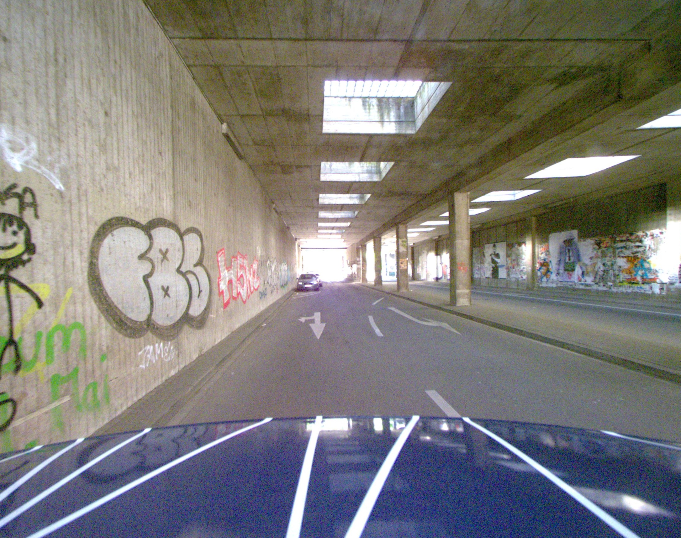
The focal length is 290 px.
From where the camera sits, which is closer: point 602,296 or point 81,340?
point 81,340

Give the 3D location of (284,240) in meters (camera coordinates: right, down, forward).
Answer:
(-3.88, -1.91, 19.14)

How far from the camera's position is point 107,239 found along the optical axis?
9.12 feet

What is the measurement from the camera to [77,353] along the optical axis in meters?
2.35

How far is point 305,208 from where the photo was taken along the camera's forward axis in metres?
14.8

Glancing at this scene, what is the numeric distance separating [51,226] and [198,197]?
312cm

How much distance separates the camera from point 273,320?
999 cm

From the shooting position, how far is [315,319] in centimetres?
1001

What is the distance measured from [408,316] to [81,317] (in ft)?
29.7

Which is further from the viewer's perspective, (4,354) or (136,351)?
(136,351)

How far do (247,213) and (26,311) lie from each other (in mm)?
7202

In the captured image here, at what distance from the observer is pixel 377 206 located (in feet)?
48.4

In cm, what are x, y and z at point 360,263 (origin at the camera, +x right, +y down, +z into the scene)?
(223, -68, 3534)

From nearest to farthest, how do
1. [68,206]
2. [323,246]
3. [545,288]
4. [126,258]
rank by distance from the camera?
[68,206], [126,258], [545,288], [323,246]

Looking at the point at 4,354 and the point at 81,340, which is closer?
the point at 4,354

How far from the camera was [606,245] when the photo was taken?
14142mm

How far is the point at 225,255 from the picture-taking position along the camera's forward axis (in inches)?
257

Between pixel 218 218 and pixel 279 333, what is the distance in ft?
11.3

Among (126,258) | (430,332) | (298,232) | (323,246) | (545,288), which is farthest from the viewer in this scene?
(323,246)

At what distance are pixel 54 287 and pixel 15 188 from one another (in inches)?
30.5

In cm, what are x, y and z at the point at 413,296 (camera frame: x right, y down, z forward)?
(377, 148, 1551)

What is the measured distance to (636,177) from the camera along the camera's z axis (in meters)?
11.9

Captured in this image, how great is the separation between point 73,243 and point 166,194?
178cm
